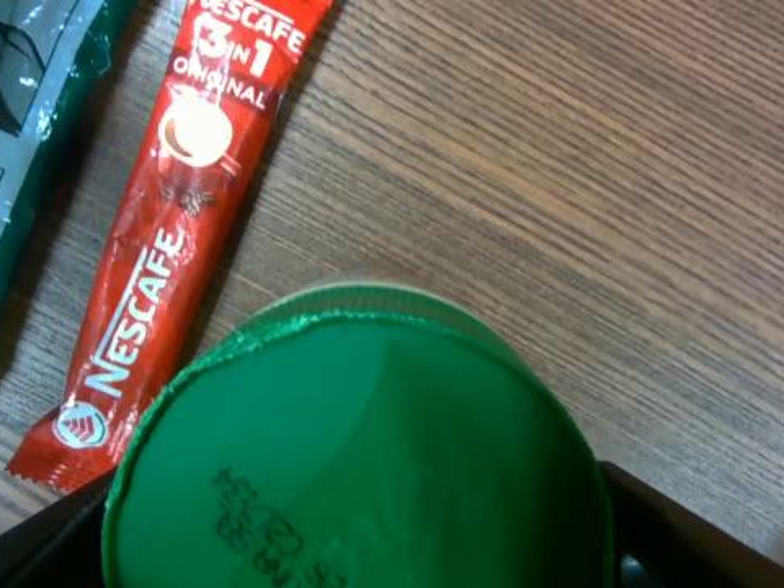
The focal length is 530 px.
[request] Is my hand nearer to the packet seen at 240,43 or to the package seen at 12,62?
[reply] The packet.
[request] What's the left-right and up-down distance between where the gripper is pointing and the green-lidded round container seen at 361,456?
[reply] 0.0 inches to the left and 1.0 inches up.
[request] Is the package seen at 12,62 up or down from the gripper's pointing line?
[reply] Up.
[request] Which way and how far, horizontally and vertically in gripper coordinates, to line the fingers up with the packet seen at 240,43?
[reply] 1.3 inches to the left and 2.9 inches up.
